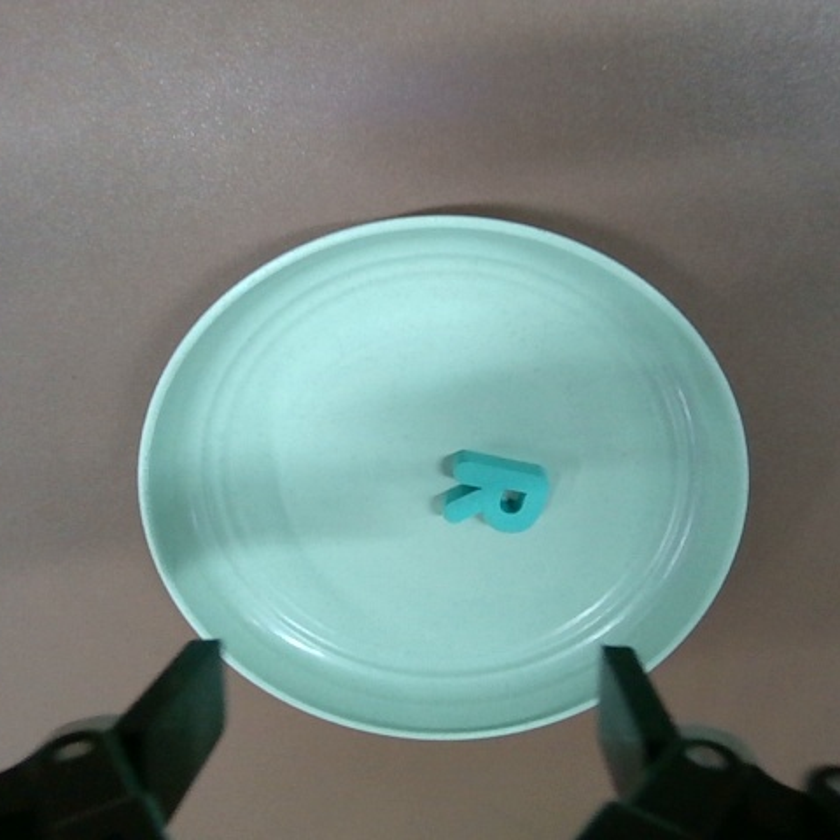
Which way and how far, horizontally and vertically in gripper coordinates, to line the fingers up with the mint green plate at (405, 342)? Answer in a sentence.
Move the gripper 0.6 cm to the left and 8.5 cm up.
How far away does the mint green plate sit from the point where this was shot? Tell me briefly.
Around 22.2 cm.
